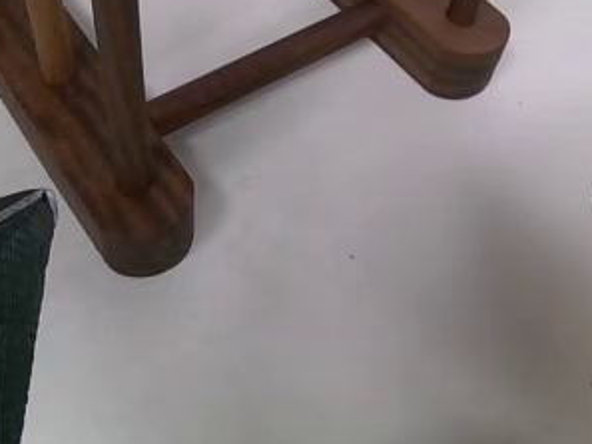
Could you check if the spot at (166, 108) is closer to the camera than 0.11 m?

No.

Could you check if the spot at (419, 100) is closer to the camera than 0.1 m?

No.

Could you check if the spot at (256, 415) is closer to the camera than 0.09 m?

No.

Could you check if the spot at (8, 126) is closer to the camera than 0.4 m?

Yes.

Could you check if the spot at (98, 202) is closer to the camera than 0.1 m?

No.

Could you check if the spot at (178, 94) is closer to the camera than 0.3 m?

Yes.

